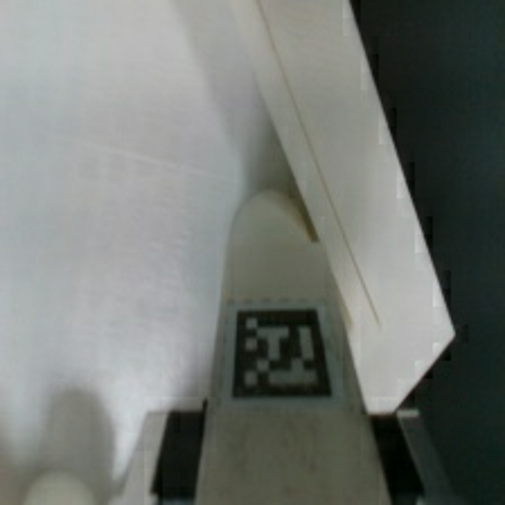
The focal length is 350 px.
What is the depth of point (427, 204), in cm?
14.5
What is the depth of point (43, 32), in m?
0.12
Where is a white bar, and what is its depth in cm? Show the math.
Pixel: (361, 192)
Endpoints: (308, 207), (402, 177)
Apparent size = sqrt((402 - 308)^2 + (207 - 177)^2) = 99 px
True size ≈ 3.0 cm
Depth = focal length * true size / apparent size = 350 * 3.0 / 99 = 10.6 cm
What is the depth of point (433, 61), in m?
0.13
